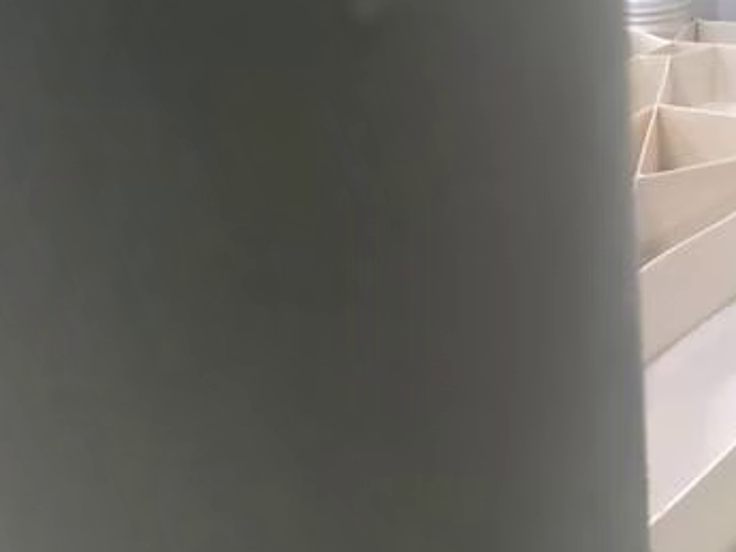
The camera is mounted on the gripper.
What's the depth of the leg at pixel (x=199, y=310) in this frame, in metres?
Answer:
I'd say 0.054 m.
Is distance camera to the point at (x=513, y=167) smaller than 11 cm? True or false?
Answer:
True.
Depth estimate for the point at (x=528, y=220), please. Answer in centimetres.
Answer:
Maybe 6.3 cm.
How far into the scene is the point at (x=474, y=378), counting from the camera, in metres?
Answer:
It's about 0.063 m away.
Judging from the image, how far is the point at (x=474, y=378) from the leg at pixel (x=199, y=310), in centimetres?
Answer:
Best guess: 2.1 cm.
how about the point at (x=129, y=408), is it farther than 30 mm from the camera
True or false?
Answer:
True.
